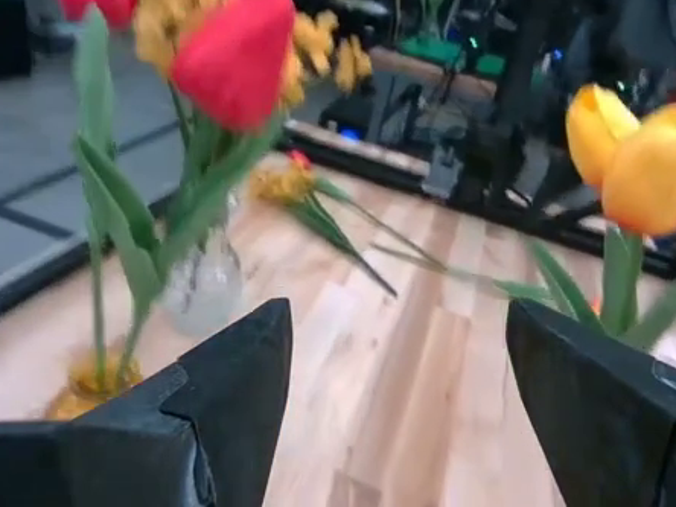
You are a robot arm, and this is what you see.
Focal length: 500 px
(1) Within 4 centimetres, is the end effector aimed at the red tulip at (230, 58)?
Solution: no
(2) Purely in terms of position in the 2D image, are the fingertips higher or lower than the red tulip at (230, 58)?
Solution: lower
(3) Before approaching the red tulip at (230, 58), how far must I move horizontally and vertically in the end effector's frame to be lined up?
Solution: left: 4.7 centimetres, up: 5.5 centimetres
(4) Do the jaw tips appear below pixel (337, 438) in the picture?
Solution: no
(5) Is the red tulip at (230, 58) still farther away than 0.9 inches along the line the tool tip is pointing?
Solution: yes
